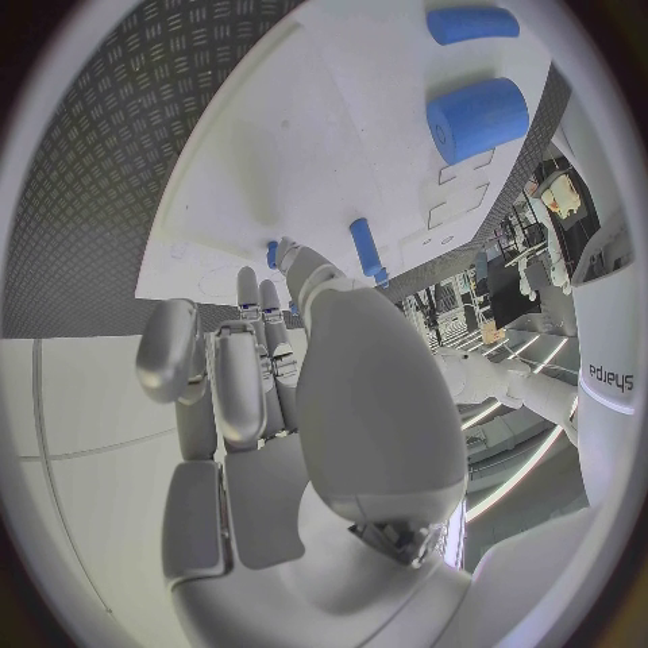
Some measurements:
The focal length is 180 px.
Tell me the distance from the viewpoint to the blue peg located at (365, 247). Report lengths in cm. Number only.
Answer:
14.0
Which is nearer to us in this shot, the surface at (435, 235) or the surface at (212, 203)?
Answer:
surface at (212, 203)
At what distance from the camera does the surface at (417, 261) appear? Report lengths in cm. Number only.
Answer:
30.7
Kindly provide the distance between the surface at (303, 208) and the blue peg located at (365, 247). Report lengths in cm. Number only.
Answer:
5.5
How far away does the surface at (224, 137) sit from the point where this was shot? Report lengths in cm. Number only.
Answer:
6.0
From the camera, how far is the surface at (303, 208)? Report lengths in cm. Number only.
Answer:
12.2
Could you estimate how far the surface at (442, 174) is from the camera? Report lengths in cm. Number only.
Answer:
10.6
how about the surface at (300, 173), is it farther than 5 cm from the camera
(Y/N)
Answer:
Y.
